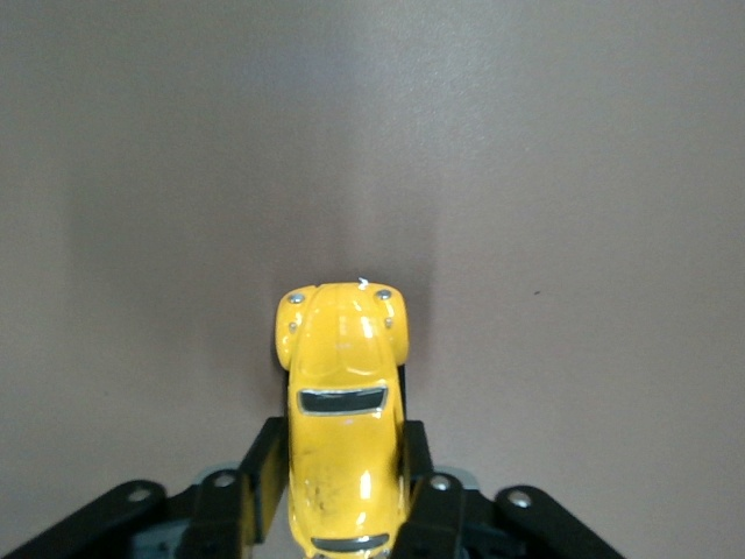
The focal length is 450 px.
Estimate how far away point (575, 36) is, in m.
0.180
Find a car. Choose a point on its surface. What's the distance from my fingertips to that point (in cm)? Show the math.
Where the fingertips would meet: at (345, 445), depth ≈ 16.4 cm
Car: at (342, 332), depth ≈ 14.3 cm
Ahead = object depth - fingertip depth = 14.3 - 16.4 = -2.1 cm
Right of the fingertips ≈ 0.0 cm
Down from the fingertips ≈ -4.4 cm
Distance = sqrt(ahead^2 + right^2 + down^2) = sqrt((-2.1)^2 + 0.0^2 + (-4.4)^2) = 4.9 cm
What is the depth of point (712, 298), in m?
0.186
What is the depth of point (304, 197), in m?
0.173
